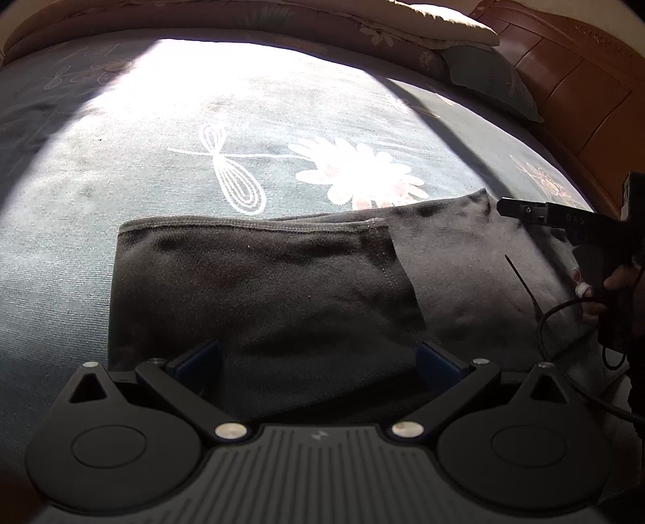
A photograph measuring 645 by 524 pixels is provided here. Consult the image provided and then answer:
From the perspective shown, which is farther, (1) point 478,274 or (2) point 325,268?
(1) point 478,274

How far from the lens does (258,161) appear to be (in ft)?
0.847

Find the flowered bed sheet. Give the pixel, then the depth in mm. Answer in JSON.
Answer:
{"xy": [120, 181], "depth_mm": 199}

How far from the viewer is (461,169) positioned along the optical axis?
37.9 cm

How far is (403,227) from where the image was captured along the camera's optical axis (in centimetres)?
24.1

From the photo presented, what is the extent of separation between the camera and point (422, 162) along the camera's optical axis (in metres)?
0.356

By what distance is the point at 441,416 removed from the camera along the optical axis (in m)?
0.065

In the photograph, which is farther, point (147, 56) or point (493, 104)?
point (493, 104)

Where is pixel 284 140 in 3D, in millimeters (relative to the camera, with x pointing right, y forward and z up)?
(-35, 290, 138)

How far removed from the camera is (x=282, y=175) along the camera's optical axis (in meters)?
0.253

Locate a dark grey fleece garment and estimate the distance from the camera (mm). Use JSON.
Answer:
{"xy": [281, 282], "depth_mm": 172}

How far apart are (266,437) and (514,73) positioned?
128.7 centimetres

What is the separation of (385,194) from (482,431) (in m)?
0.253

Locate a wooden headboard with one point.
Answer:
(572, 81)

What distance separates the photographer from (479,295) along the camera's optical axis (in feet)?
0.718

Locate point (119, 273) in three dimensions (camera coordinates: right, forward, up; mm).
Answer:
(-113, 145, 0)

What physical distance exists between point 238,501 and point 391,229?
22.2 centimetres

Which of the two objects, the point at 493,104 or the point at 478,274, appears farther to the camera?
the point at 493,104

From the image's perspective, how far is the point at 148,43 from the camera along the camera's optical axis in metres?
0.448

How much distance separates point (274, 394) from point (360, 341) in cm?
5.7
